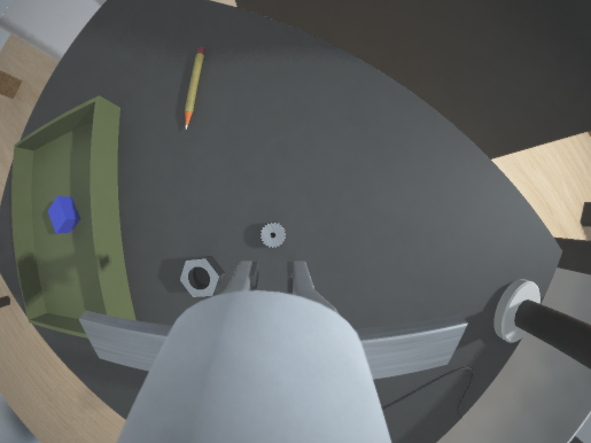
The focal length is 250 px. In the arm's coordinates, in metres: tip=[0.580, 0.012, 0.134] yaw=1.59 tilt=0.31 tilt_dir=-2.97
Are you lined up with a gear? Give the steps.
Gear: pixel (278, 234)
Spot straight below the gripper: (285, 242)
Offset right in the picture ≈ -0.007 m
Offset up in the picture ≈ 0.008 m
Picture right, in the arm's axes = (cos(yaw), sin(yaw)) = (cos(1.59), sin(1.59)) = (-0.019, 1.000)
Picture up, in the arm's axes = (-sin(yaw), cos(yaw)) = (-1.000, -0.019)
Move = offset right × picture right + offset up × picture up = -0.007 × (-0.019, 1.000) + 0.008 × (-1.000, -0.019) = (-0.008, -0.007) m
New position = tip + move = (0.580, 0.012) + (-0.008, -0.007) = (0.572, 0.005) m
Length of the move = √((-0.008)² + (-0.007)²) = 0.011 m
Lined up (within 0.02 m)? 0.011 < 0.02, so yes
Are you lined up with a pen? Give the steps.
Pen: pixel (193, 85)
Spot straight below the gripper: (285, 242)
Offset right in the picture ≈ -0.104 m
Offset up in the picture ≈ 0.177 m
Picture right, in the arm's axes = (cos(yaw), sin(yaw)) = (cos(1.59), sin(1.59)) = (-0.019, 1.000)
Picture up, in the arm's axes = (-sin(yaw), cos(yaw)) = (-1.000, -0.019)
Move = offset right × picture right + offset up × picture up = -0.104 × (-0.019, 1.000) + 0.177 × (-1.000, -0.019) = (-0.175, -0.107) m
New position = tip + move = (0.580, 0.012) + (-0.175, -0.107) = (0.405, -0.095) m
Length of the move = √((-0.175)² + (-0.107)²) = 0.205 m
Lined up (within 0.02 m)? 0.205 ≥ 0.02, so no
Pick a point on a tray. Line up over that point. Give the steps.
Tray: pixel (70, 256)
Spot straight below the gripper: (285, 242)
Offset right in the picture ≈ -0.307 m
Offset up in the picture ≈ -0.027 m
Picture right, in the arm's axes = (cos(yaw), sin(yaw)) = (cos(1.59), sin(1.59)) = (-0.019, 1.000)
Picture up, in the arm's axes = (-sin(yaw), cos(yaw)) = (-1.000, -0.019)
Move = offset right × picture right + offset up × picture up = -0.307 × (-0.019, 1.000) + (-0.027) × (-1.000, -0.019) = (0.033, -0.306) m
New position = tip + move = (0.580, 0.012) + (0.033, -0.306) = (0.613, -0.294) m
Length of the move = √(0.033² + (-0.306)²) = 0.308 m
Lined up to begin with (within 0.02 m)? 0.308 ≥ 0.02, so no
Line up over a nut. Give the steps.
Nut: pixel (193, 280)
Spot straight below the gripper: (285, 242)
Offset right in the picture ≈ -0.097 m
Offset up in the picture ≈ -0.041 m
Picture right, in the arm's axes = (cos(yaw), sin(yaw)) = (cos(1.59), sin(1.59)) = (-0.019, 1.000)
Picture up, in the arm's axes = (-sin(yaw), cos(yaw)) = (-1.000, -0.019)
Move = offset right × picture right + offset up × picture up = -0.097 × (-0.019, 1.000) + (-0.041) × (-1.000, -0.019) = (0.043, -0.096) m
New position = tip + move = (0.580, 0.012) + (0.043, -0.096) = (0.623, -0.084) m
Length of the move = √(0.043² + (-0.096)²) = 0.105 m
Lined up to begin with (within 0.02 m)? 0.105 ≥ 0.02, so no
